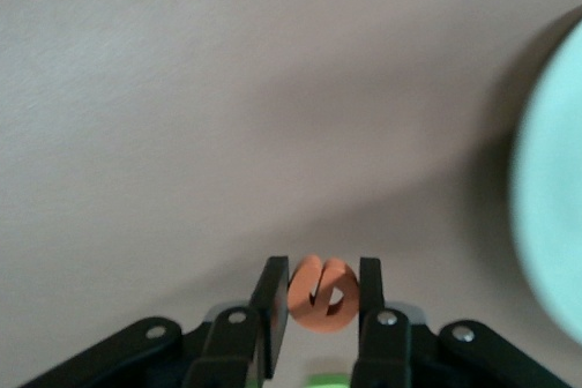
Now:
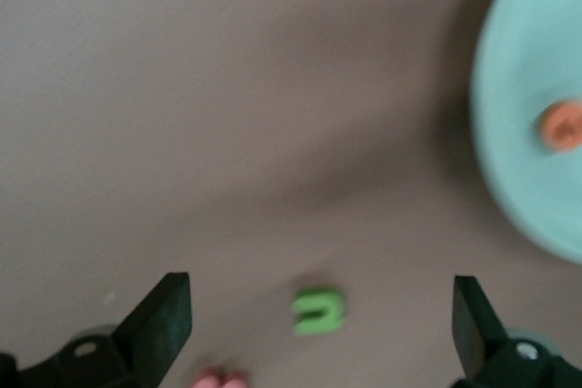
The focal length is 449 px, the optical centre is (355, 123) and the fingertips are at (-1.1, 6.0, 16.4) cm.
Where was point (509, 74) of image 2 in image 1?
[545, 150]
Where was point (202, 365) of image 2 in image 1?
out of view
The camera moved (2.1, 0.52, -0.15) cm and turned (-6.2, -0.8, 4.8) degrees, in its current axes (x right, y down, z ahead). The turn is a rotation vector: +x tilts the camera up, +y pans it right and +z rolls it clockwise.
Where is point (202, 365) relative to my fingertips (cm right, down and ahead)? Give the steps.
In image 1: out of view, so can't triangulate
Estimated depth ≈ 24.5 cm
Right of the camera ≈ -8.4 cm
Down from the camera ≈ 13.4 cm
Offset = (right, down, depth) - fingertips = (-8.4, 13.4, 24.5) - (-1.1, 6.0, 16.4) = (-7.3, 7.4, 8.1) cm
Between the fingers? no
